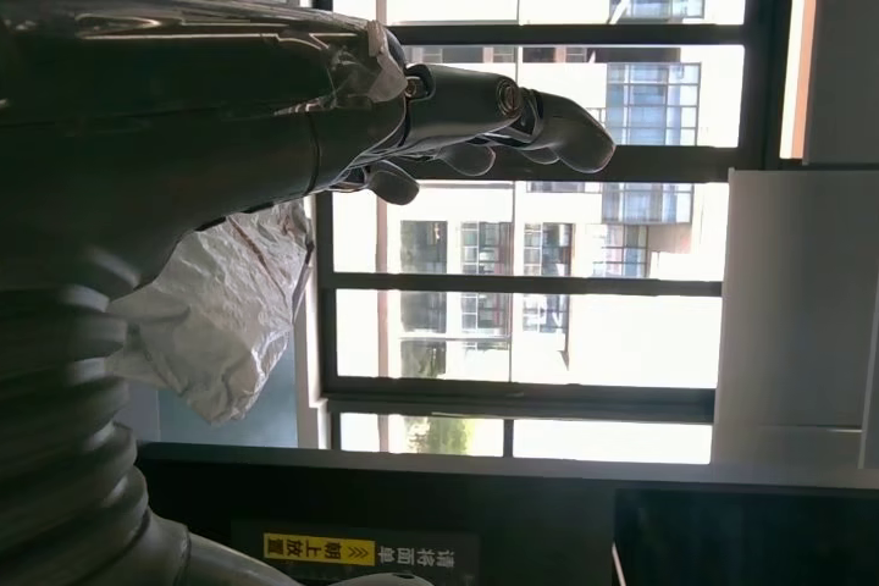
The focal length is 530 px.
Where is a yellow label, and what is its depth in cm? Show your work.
Position in the image: (293, 548)
Edges: (264, 545), (374, 553)
Size in pixels = √((374 − 264)² + (553 − 545)²) = 110 px
True size ≈ 8.5 cm
Depth = focal length × true size ÷ size in pixels = 530 × 8.5 ÷ 110 = 41.0 cm
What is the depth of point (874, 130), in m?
1.715
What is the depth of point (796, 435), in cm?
177.6
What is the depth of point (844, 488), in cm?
35.6
